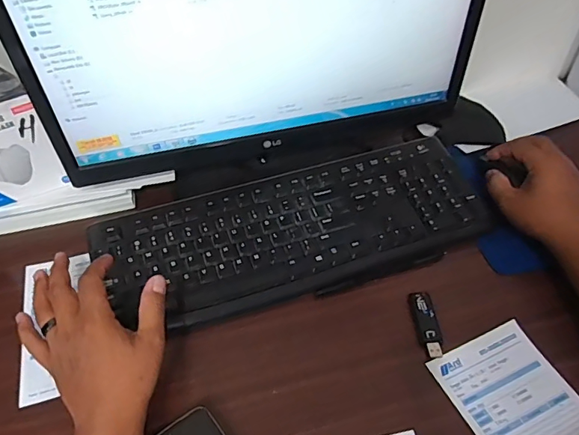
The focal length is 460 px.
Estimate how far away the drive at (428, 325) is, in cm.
44.9
